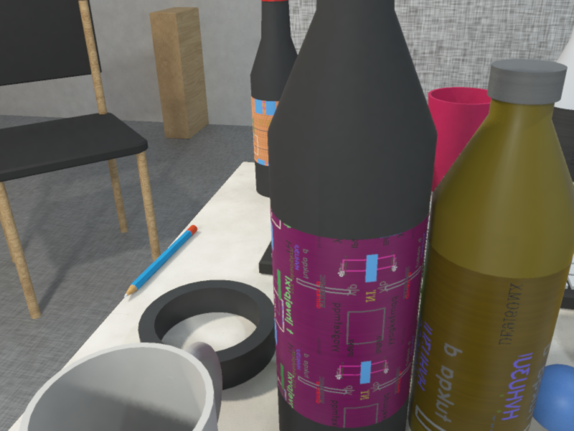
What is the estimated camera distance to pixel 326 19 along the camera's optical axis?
20.8cm

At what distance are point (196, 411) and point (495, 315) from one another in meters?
0.145

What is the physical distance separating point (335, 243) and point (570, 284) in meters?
0.292

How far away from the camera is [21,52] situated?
162.3cm

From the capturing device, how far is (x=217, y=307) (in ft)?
1.392

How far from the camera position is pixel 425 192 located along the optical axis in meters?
0.229

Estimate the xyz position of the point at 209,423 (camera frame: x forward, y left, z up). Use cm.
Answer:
(20.2, 3.0, -7.9)

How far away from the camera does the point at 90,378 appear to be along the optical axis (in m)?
0.235

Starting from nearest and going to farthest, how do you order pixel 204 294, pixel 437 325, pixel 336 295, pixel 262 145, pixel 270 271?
1. pixel 336 295
2. pixel 437 325
3. pixel 204 294
4. pixel 270 271
5. pixel 262 145

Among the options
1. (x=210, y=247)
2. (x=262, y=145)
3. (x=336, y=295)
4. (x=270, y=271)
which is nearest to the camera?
(x=336, y=295)

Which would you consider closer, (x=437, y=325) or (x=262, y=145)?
(x=437, y=325)

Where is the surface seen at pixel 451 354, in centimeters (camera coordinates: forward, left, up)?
(26.6, -8.3, -7.0)

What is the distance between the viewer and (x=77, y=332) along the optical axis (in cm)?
148.4

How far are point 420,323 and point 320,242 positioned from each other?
0.096 metres

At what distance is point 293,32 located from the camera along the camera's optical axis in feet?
2.741

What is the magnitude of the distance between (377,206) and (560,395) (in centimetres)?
17.4

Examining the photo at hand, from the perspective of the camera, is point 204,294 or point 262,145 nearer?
point 204,294

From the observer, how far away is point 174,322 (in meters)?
0.412

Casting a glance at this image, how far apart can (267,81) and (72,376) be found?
0.402m

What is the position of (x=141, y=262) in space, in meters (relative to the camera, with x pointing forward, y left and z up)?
(1.817, 0.499, -0.161)

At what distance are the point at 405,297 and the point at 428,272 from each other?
0.029 m

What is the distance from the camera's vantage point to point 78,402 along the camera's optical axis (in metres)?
0.234

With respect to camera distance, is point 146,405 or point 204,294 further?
point 204,294
